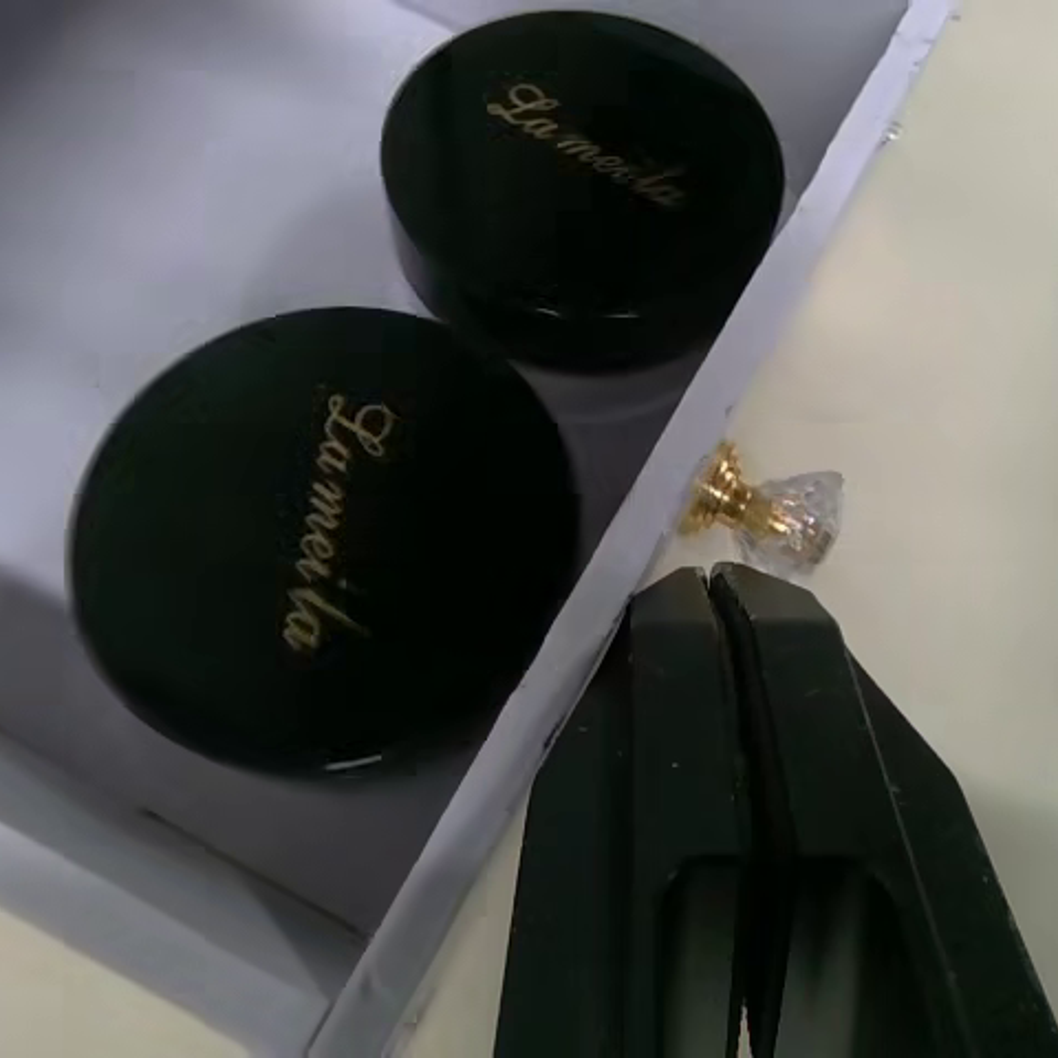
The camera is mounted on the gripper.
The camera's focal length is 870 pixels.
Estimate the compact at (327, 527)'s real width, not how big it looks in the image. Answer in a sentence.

The estimated width of the compact at (327, 527) is 5 cm.

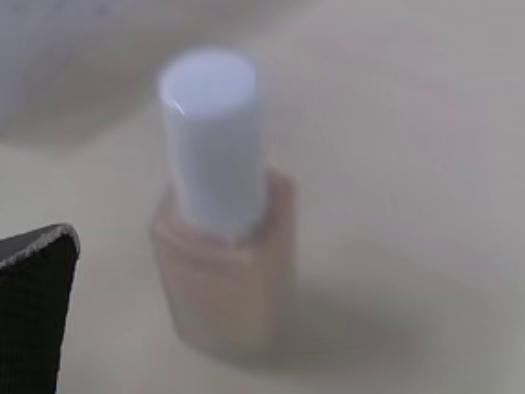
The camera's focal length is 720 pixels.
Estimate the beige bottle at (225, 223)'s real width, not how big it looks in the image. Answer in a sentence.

The estimated width of the beige bottle at (225, 223) is 4 cm.

